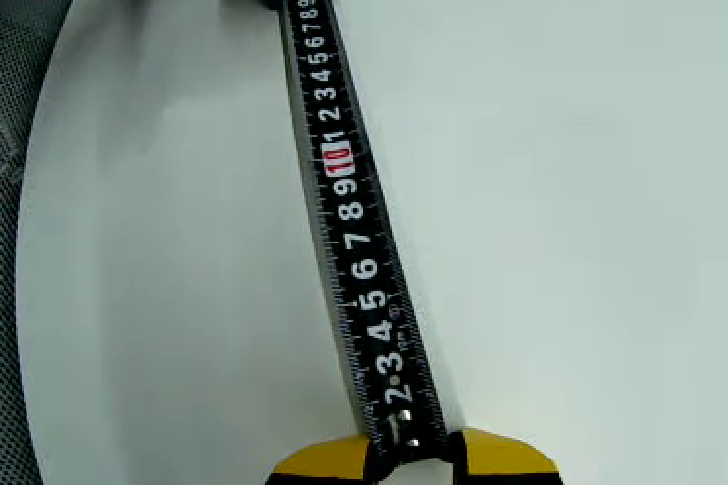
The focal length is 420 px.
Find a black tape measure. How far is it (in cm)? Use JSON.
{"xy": [373, 315], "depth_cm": 11.7}
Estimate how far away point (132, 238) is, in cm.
14.5
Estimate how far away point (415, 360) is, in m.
0.11
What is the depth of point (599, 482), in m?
0.12
